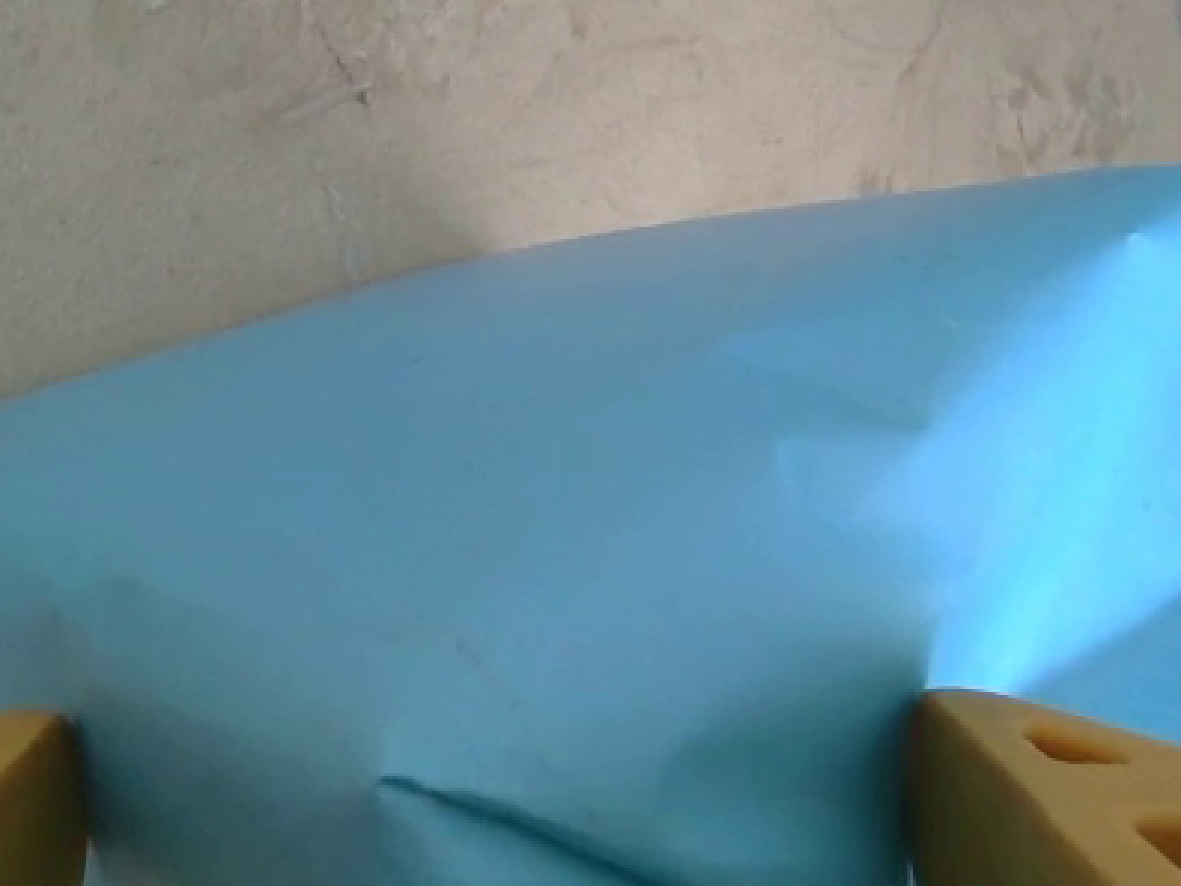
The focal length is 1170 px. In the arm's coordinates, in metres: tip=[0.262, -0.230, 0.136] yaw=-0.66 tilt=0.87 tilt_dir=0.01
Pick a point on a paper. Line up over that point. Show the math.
Paper: at (633, 547)
Going straight down, the gripper lands at: (481, 751)
Offset right in the image ≈ 0.004 m
Offset up in the image ≈ 0.017 m
Image right, in the arm's axes = (cos(yaw), sin(yaw)) = (cos(-0.66), sin(-0.66)) = (0.790, -0.613)
Image up, in the arm's axes = (-sin(yaw), cos(yaw)) = (0.613, 0.790)
Move = offset right · image right + offset up · image up = 0.004 · (0.790, -0.613) + 0.017 · (0.613, 0.790) = (0.014, 0.011) m
Goal = tip + move = (0.262, -0.230) + (0.014, 0.011) = (0.276, -0.219) m
Distance to move = √(0.014² + 0.011²) = 0.018 m
Lined up already (within 0.02 m)? 0.018 < 0.02, so yes
